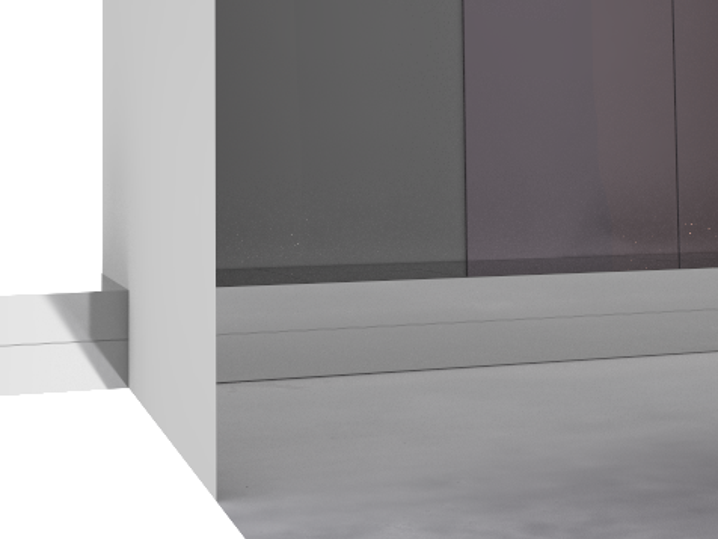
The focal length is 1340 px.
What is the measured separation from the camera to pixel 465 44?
5.54 metres

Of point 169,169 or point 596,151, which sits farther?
point 596,151

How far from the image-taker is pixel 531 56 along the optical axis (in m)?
5.62

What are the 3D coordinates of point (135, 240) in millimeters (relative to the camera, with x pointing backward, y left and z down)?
(-4062, 663, -90)

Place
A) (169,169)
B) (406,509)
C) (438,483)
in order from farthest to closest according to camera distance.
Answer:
(169,169), (438,483), (406,509)

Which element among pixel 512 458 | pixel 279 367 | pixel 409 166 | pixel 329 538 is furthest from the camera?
pixel 409 166

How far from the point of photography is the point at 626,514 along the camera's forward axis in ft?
8.07

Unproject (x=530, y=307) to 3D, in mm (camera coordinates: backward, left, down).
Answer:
(-4590, -586, 130)

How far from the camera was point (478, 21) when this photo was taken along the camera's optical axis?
5549 mm

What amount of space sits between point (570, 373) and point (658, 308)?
0.59 m

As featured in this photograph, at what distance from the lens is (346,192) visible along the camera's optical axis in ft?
17.9

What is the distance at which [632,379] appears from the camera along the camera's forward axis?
4.14 meters

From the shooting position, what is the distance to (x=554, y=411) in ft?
11.8

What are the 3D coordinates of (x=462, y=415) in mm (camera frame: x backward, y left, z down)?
(-3569, -273, 381)

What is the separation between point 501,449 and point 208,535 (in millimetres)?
714

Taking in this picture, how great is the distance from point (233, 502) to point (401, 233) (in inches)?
116

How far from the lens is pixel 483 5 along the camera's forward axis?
5.55 meters

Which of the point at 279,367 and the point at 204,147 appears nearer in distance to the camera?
the point at 204,147

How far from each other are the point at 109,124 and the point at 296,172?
84cm

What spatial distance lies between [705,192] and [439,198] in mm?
1245

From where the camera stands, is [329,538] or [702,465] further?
[702,465]

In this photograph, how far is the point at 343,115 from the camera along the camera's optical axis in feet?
17.9

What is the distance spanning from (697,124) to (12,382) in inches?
126
